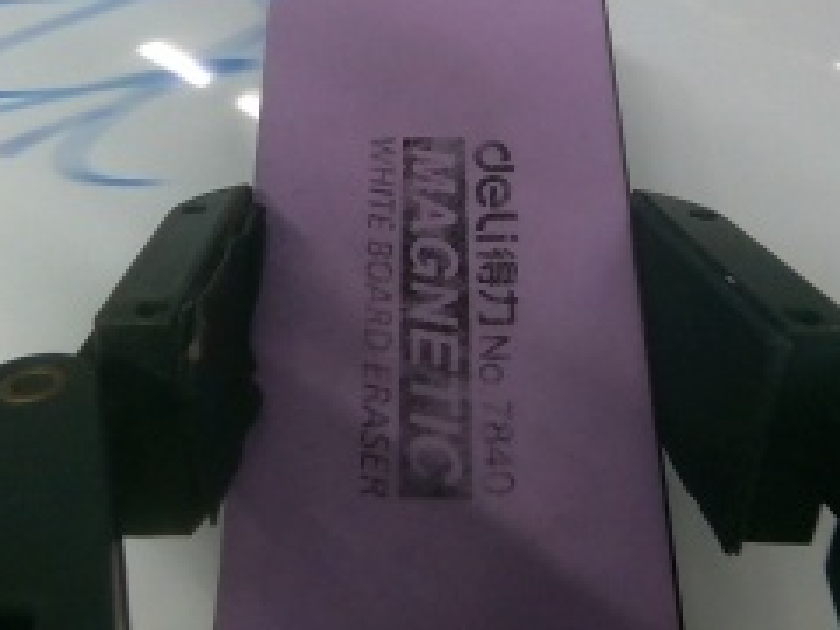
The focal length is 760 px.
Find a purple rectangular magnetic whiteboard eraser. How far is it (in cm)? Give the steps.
Location: (442, 505)
Edges: (264, 288), (635, 288)
Size in pixels = 635 - 264 = 371 px
Actual size ≈ 4.1 cm
Depth = focal length × actual size / size in pixels = 760 × 4.1 / 371 = 8.4 cm
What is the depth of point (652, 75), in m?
0.14
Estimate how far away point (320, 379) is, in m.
0.08
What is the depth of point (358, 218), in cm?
8.7
